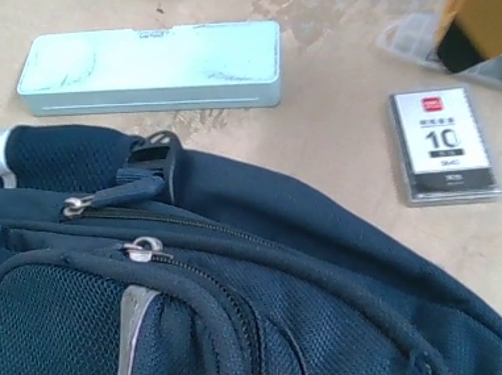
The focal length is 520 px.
Turning the picture 90 degrees anticlockwise into portrait, which half would hold the student bag at [362, 299], the top or bottom?
top
Would tapping the student bag at [362, 299] from the left move it closer to the middle of the image?
no
